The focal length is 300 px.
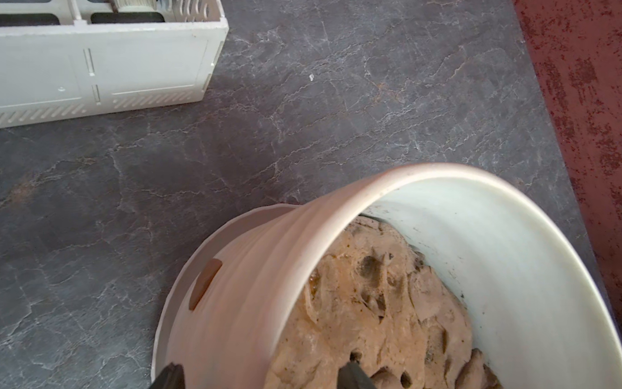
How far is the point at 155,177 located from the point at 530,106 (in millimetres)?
580

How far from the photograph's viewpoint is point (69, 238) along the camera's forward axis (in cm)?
18.5

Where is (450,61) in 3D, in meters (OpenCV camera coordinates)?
(0.186, -0.171, 0.464)

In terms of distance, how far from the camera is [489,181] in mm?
136

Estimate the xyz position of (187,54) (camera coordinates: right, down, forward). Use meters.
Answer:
(-0.083, -0.087, 0.193)

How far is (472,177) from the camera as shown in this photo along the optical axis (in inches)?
5.22

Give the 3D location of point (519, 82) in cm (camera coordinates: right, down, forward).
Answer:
(32.1, -16.4, 54.7)

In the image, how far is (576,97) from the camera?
604mm

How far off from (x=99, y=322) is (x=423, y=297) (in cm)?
21.4

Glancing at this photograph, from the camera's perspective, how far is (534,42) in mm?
637

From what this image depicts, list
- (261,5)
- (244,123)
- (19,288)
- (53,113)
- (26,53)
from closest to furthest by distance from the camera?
(26,53), (19,288), (53,113), (244,123), (261,5)

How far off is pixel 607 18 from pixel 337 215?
0.69 m

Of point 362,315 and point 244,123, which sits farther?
point 244,123

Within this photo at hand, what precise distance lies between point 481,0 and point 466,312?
50.9 centimetres

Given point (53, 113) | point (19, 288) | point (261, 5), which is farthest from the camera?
point (261, 5)

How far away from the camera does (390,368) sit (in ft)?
0.54

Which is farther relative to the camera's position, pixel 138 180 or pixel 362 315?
pixel 138 180

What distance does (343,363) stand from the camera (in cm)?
15.1

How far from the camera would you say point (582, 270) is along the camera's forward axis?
0.526ft

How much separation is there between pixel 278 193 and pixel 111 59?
0.535 ft

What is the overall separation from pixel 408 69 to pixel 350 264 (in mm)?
317

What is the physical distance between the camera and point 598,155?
594mm
